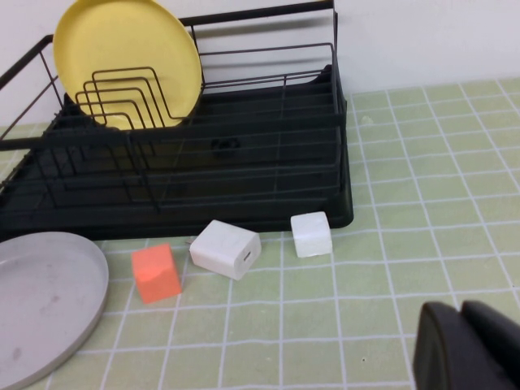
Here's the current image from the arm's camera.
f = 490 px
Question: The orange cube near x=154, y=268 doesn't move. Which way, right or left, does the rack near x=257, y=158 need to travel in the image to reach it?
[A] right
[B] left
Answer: [B] left

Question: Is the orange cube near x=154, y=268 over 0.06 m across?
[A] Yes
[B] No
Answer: [B] No

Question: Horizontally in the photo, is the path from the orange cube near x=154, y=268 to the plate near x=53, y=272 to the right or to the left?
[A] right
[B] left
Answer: [B] left

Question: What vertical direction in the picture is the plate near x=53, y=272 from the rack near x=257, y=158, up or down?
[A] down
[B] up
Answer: [A] down

